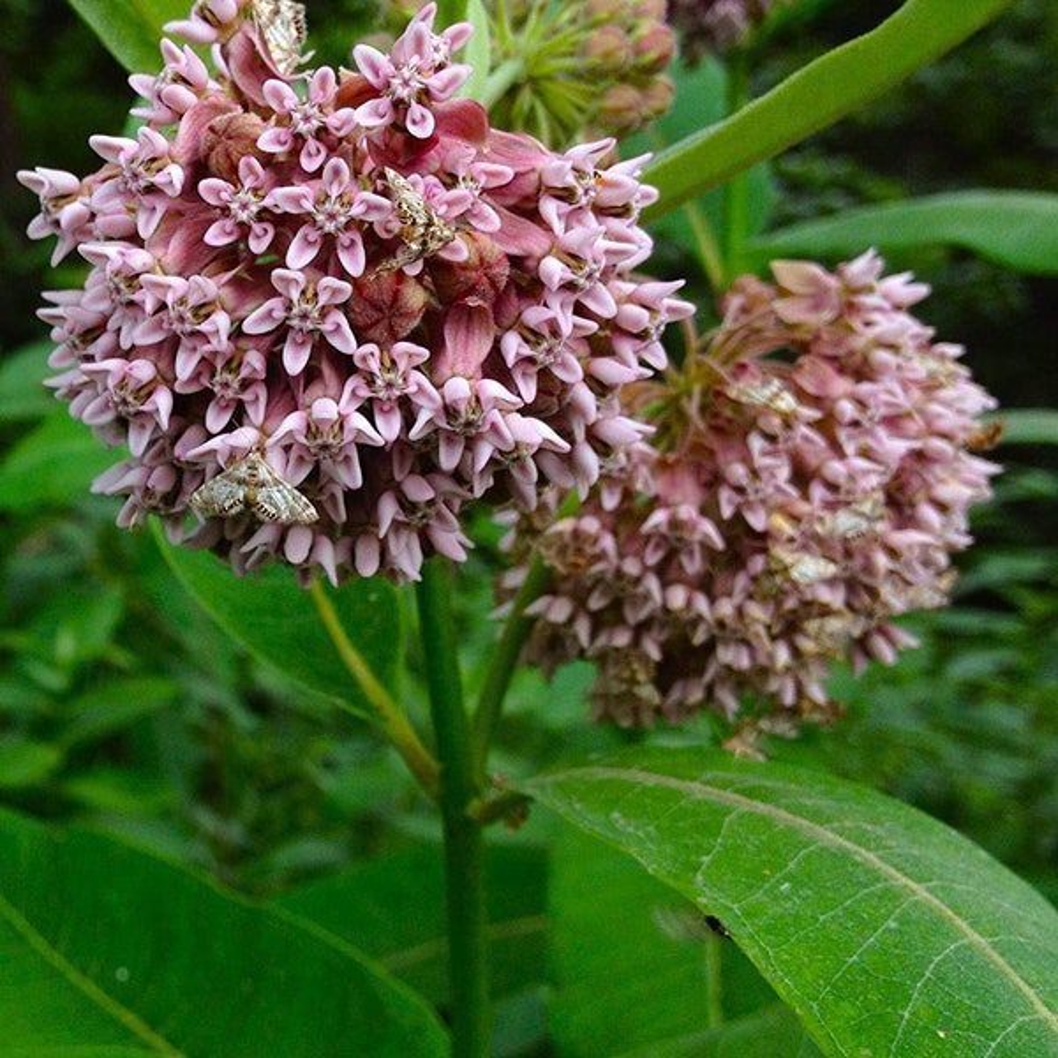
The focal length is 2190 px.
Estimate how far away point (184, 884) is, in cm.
31.0
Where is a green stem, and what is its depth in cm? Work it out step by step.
Pixel: (455, 819)
Edges: (434, 558), (476, 1055)
Apparent size = sqrt((476 - 434)**2 + (1055 - 558)**2) = 499 px
True size ~ 6.5 cm
Distance = focal length * true size / apparent size = 2190 * 6.5 / 499 = 28.5 cm
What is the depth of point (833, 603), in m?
0.29
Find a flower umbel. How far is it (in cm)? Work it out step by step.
Pixel: (773, 506)
Edges: (603, 715), (924, 288)
Apparent size = sqrt((924 - 603)**2 + (715 - 288)**2) = 534 px
True size ~ 7.1 cm
Distance = focal length * true size / apparent size = 2190 * 7.1 / 534 = 29.1 cm
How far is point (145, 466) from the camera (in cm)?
24.5
